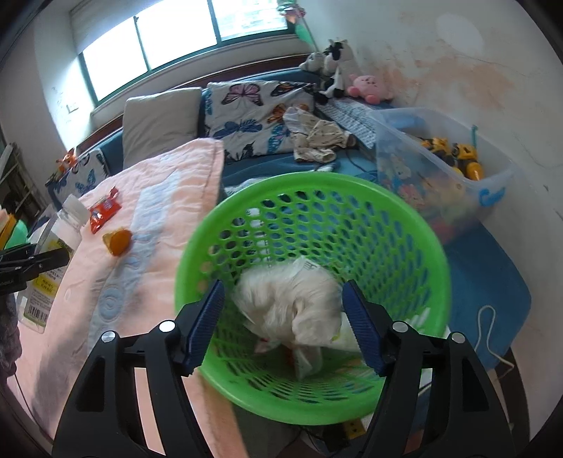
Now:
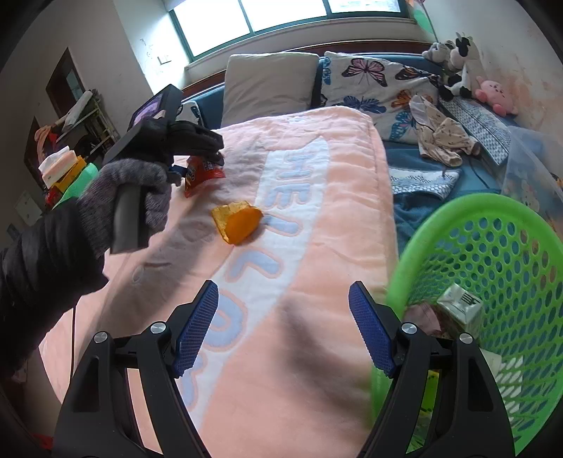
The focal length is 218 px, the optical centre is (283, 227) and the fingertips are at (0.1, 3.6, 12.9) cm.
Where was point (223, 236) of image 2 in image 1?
[110, 252]
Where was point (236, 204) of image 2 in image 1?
[116, 230]
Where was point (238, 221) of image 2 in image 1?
[116, 240]
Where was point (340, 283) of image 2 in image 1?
[166, 261]
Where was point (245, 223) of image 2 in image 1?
[121, 241]
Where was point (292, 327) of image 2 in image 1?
[142, 292]
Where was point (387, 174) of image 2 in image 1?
[216, 185]
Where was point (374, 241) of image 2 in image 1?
[190, 232]
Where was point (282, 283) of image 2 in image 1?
[140, 270]
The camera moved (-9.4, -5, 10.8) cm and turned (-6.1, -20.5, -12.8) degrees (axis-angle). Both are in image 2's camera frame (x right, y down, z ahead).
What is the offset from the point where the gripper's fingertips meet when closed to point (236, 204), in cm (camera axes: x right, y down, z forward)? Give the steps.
Match in image 1: (116, 230)
Lens distortion: too large to triangulate
Estimated depth ≈ 23.2 cm
Right of the camera = (x - centre x) · depth / focal length = (236 - 283) · 23.2 / 218 = -5.0 cm
Down from the camera = (y - centre y) · depth / focal length = (204 - 227) · 23.2 / 218 = -2.4 cm
Offset = (right, down, depth) - fingertips = (-5.0, -2.4, 23.2) - (0.1, 3.6, 12.9) = (-5.1, -6.0, 10.3) cm
If I closed now, would that point be between the fingertips? no
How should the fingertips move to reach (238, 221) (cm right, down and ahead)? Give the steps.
Match in image 1: (116, 240)
Lens distortion: too large to triangulate
Estimated depth ≈ 20.4 cm
Right of the camera = (x - centre x) · depth / focal length = (238 - 283) · 20.4 / 218 = -4.2 cm
Down from the camera = (y - centre y) · depth / focal length = (221 - 227) · 20.4 / 218 = -0.6 cm
Offset = (right, down, depth) - fingertips = (-4.2, -0.6, 20.4) - (0.1, 3.6, 12.9) = (-4.3, -4.2, 7.5) cm
If I closed now, would that point be between the fingertips? no
